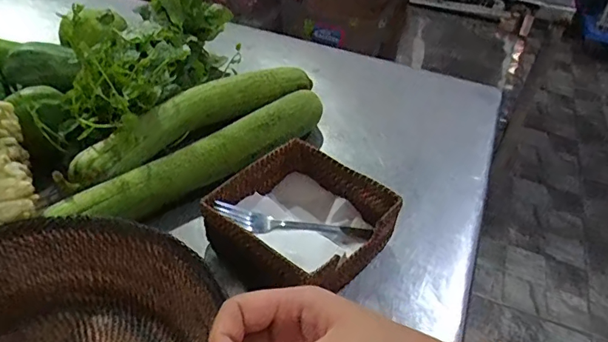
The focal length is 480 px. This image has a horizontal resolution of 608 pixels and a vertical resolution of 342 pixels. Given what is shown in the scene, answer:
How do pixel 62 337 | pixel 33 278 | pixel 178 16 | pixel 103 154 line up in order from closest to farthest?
pixel 62 337
pixel 33 278
pixel 103 154
pixel 178 16

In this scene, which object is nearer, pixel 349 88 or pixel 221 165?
pixel 221 165

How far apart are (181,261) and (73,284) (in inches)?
4.65

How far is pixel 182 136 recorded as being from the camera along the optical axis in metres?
0.652

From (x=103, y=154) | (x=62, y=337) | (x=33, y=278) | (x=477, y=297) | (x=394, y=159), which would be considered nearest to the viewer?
(x=62, y=337)

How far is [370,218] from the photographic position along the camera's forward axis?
1.796ft

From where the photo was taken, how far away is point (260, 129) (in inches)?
24.39

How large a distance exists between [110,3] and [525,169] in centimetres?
188.4

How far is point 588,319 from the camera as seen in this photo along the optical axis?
1616 mm

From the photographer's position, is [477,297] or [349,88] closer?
[349,88]

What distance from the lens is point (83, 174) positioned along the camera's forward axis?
21.46 inches

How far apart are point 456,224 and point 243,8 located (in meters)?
1.426

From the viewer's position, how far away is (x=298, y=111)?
65.1cm

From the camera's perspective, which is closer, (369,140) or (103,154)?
(103,154)

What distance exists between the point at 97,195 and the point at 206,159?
0.420 ft

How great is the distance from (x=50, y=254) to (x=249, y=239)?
0.193 m

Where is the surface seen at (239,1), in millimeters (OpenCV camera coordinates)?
(-236, -618, 1762)

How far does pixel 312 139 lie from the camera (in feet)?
2.292

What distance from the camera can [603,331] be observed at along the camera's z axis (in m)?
1.585

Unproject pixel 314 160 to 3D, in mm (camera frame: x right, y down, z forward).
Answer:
(13, -12, 571)

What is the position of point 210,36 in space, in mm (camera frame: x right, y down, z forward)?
(-150, -216, 778)

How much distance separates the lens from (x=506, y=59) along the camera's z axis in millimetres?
2107

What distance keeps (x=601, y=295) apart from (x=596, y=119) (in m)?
0.899
